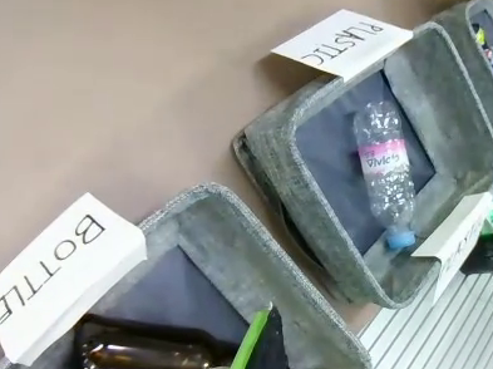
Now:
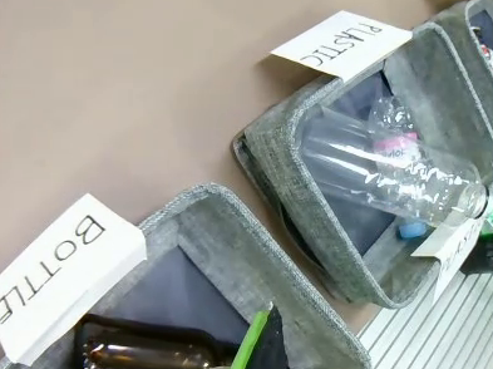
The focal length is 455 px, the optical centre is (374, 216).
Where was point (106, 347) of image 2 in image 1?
[105, 347]
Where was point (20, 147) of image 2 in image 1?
[20, 146]
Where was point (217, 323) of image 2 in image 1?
[217, 322]
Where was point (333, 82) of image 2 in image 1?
[333, 81]
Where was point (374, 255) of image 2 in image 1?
[374, 255]
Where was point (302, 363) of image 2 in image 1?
[302, 363]
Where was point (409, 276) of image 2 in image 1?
[410, 276]
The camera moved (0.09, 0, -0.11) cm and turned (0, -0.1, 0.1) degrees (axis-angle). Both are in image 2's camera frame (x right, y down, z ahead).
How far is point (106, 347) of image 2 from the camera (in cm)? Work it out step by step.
In image 1: (105, 347)
Lens distortion: too large to triangulate
Estimated depth ≈ 28.6 cm
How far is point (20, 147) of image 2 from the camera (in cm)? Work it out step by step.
In image 1: (20, 146)
Lens distortion: too large to triangulate
Estimated depth ≈ 29.5 cm
